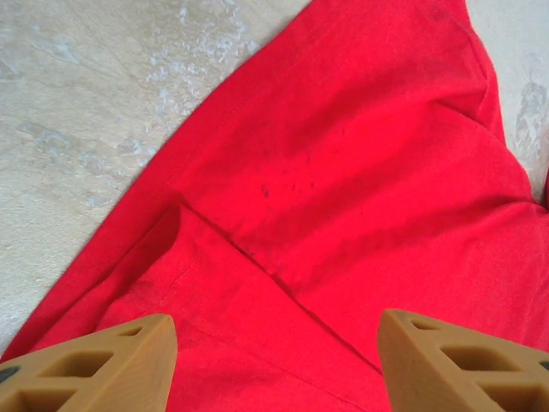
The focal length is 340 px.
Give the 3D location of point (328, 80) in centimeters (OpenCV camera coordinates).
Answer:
(3.5, -7.5, 20.3)

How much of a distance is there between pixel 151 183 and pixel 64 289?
0.199 feet

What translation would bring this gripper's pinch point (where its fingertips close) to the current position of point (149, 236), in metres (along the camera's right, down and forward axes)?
(-0.060, -0.018, 0.069)

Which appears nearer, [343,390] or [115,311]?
[115,311]

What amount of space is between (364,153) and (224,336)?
0.475 feet

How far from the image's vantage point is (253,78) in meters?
0.18

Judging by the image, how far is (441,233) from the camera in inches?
11.01

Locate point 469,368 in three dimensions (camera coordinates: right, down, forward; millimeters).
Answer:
(43, 36, 72)

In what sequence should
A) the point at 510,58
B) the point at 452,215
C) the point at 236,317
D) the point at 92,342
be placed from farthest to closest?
1. the point at 510,58
2. the point at 452,215
3. the point at 236,317
4. the point at 92,342

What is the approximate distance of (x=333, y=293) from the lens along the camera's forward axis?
22.7 centimetres

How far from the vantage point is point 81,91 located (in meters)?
0.14

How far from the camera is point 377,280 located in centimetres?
24.8

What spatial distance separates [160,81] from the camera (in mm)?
156

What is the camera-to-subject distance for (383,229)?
0.794ft

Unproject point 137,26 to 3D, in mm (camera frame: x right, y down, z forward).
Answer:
(-60, -79, 148)

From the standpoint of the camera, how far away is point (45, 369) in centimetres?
6.5

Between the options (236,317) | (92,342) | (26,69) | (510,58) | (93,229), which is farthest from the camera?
(510,58)

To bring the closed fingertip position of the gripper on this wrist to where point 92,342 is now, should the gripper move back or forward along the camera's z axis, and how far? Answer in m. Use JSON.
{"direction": "back", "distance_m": 0.019}

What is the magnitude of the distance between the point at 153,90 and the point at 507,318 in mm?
417

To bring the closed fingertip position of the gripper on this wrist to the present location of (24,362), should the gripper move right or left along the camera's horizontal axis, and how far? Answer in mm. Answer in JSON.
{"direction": "left", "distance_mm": 51}

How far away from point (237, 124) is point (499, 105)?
10.33 inches

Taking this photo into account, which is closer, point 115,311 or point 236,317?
point 115,311

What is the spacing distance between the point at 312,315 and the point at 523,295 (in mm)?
300

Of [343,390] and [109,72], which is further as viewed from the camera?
[343,390]

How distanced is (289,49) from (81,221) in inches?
5.49

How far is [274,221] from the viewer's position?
0.20 m

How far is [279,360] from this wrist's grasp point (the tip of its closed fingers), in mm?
131
